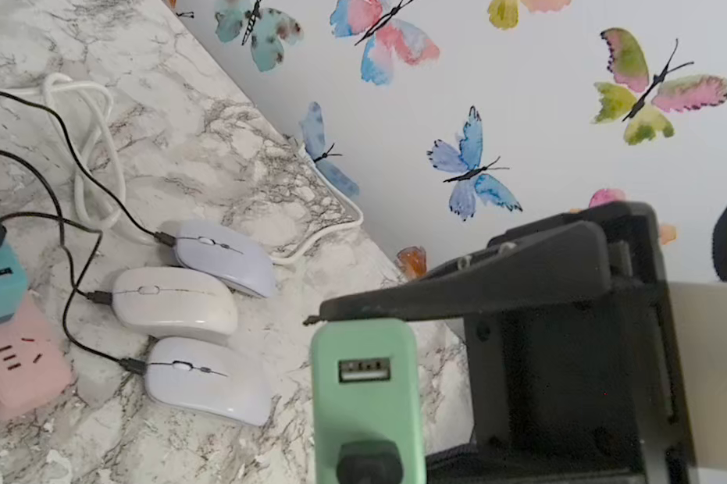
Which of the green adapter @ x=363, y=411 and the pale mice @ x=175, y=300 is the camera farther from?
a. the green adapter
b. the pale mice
b
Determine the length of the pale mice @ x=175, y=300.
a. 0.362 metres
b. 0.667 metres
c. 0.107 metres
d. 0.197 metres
c
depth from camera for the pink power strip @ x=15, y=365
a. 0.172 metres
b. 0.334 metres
b
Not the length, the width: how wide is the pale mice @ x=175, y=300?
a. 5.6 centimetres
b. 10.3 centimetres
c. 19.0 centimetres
a
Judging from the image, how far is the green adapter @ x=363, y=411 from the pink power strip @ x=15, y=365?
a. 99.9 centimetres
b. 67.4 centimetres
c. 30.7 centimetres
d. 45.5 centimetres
c
